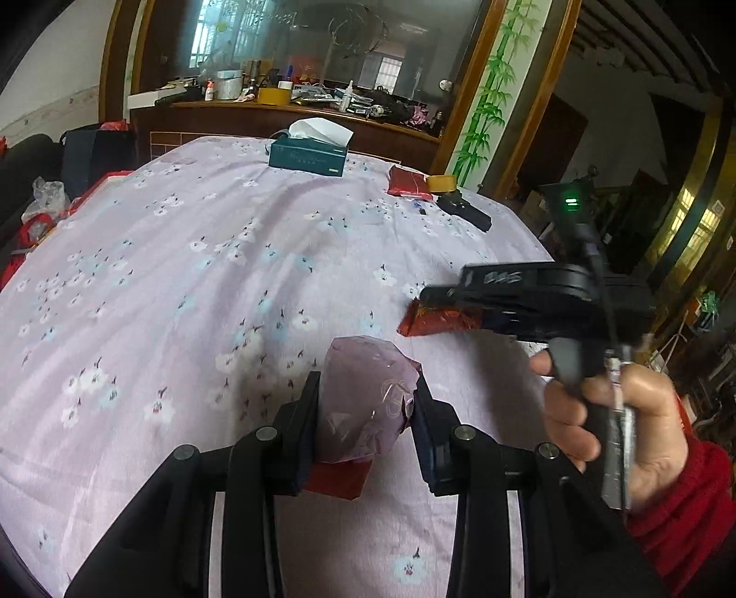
please estimate depth for the surface at 571,188
I need it in centimetres. Leave out the unit.
Answer: 15.4
I want to know how far the surface at 273,459 is from the camera. I need it in centimetres. Leave out the unit.
Answer: 7.0
Judging from the image, how far is the surface at 417,466 from the surface at 356,408? I need it in centimetres. Leave out the unit.
Answer: 11.3
At what distance from the camera does the surface at 371,527 appear? I need it in centimetres. Leave out the unit.
Answer: 13.2
Which is at a greater distance from the camera, the surface at 417,466 or the surface at 356,408?
Answer: surface at 417,466
Distance of the surface at 137,411 from the lens? I need it in centimetres. Leave out the unit.
Answer: 13.6
Find the distance between the surface at 323,136 and the camera. I need it in centimetres. Leave out the unit.
Answer: 47.5
Length of the straight line joining the surface at 273,459 and the surface at 371,527? I need it in centimetres. Leave out the unit.
Answer: 11.3
